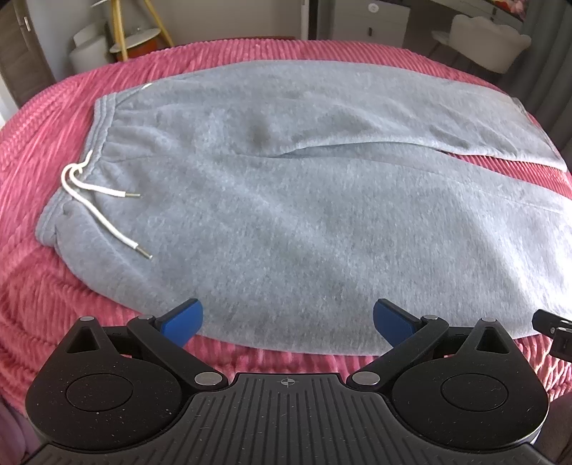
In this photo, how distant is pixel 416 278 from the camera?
0.21m

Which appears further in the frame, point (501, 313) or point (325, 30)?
point (325, 30)

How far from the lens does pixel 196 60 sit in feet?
1.41

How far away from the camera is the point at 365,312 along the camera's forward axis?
0.656 feet

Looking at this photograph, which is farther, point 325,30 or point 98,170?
point 325,30

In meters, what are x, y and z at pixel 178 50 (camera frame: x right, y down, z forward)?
(-0.249, -0.419, 0.460)

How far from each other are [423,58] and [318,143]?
447mm

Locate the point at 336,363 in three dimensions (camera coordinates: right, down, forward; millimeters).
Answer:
(37, 98, 182)

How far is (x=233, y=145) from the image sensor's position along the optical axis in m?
0.29

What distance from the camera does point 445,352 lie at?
0.08 meters

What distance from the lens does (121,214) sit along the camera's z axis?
24.2 cm

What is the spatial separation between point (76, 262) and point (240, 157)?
21.1cm

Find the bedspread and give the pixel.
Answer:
[43, 304]

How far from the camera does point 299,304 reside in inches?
8.03

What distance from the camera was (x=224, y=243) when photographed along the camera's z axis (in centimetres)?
23.2

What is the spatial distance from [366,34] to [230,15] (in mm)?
943

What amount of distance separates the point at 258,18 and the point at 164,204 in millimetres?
1770

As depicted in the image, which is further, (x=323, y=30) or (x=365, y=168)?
(x=323, y=30)
